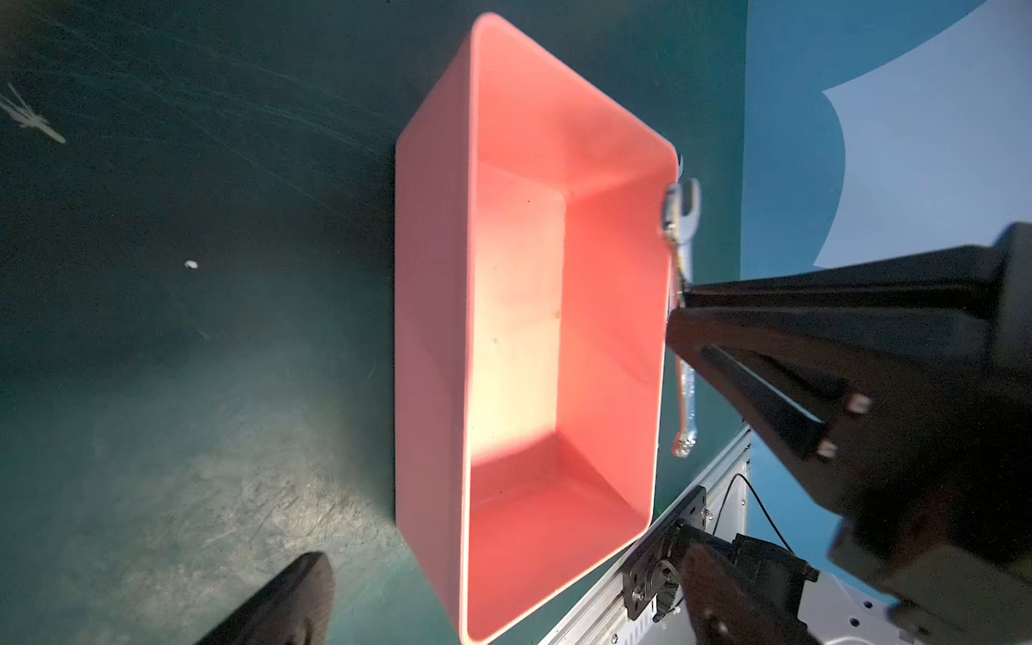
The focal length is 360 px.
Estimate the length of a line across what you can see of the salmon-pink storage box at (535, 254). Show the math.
Physical span ~ 23.0 cm
Opposite edges: (530, 611), (538, 45)
Span in the image = sqrt((538 - 530)**2 + (611 - 45)**2) = 566 px
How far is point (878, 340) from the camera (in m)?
0.096
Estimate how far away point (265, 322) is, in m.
0.161
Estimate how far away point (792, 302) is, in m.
0.126
